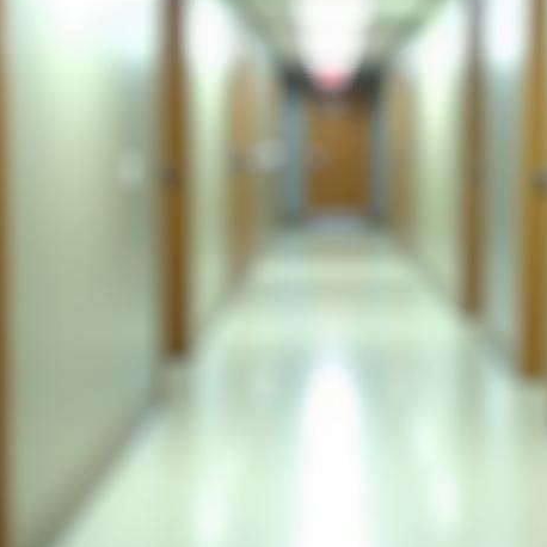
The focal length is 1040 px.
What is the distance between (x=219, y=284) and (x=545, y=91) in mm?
3422

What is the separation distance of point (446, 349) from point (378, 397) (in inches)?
55.6

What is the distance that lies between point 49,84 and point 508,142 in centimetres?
345

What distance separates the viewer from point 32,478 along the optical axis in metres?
3.10

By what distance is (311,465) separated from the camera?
13.6ft

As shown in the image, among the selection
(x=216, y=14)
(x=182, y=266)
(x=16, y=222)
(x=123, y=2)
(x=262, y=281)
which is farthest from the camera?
(x=262, y=281)

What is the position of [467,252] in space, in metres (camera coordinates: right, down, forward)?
(1.46, -0.16, 7.70)

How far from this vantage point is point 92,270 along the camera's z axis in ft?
12.7

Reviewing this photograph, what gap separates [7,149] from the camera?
277 centimetres

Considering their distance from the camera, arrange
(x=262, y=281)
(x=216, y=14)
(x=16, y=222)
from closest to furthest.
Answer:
1. (x=16, y=222)
2. (x=216, y=14)
3. (x=262, y=281)

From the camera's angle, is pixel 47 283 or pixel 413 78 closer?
pixel 47 283

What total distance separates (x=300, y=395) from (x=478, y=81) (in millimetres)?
3171

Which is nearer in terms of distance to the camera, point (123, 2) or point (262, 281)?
point (123, 2)

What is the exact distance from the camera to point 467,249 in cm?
770

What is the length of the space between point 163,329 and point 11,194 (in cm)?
307

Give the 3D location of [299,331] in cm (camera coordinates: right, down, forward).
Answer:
(18, 40, 730)

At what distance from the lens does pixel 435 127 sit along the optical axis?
31.5ft

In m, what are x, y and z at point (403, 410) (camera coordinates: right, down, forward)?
(0.63, 0.66, 5.03)

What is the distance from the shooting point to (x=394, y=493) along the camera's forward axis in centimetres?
378

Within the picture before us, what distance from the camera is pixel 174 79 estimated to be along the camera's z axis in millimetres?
6148

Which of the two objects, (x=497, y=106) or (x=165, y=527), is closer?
(x=165, y=527)

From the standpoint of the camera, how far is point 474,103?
7.45m

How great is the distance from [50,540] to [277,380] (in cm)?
253
